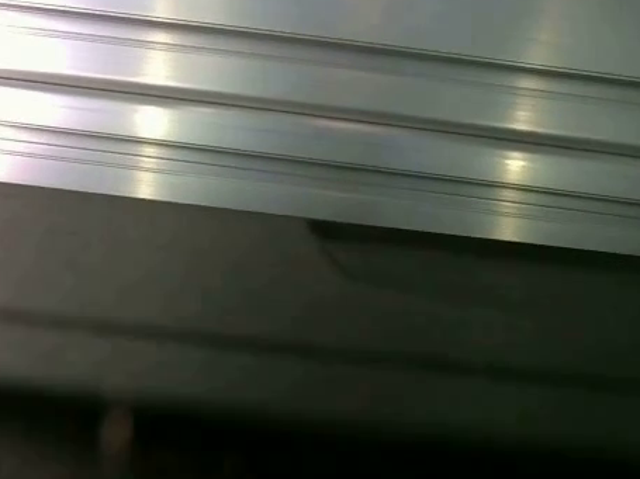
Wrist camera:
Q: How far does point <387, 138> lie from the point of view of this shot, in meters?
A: 0.192 m
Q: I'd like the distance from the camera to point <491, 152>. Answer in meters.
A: 0.196 m
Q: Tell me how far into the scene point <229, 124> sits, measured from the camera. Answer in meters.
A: 0.191 m
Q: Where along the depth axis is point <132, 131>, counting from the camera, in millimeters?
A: 192 mm
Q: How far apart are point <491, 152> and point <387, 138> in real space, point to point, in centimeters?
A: 3.7 cm
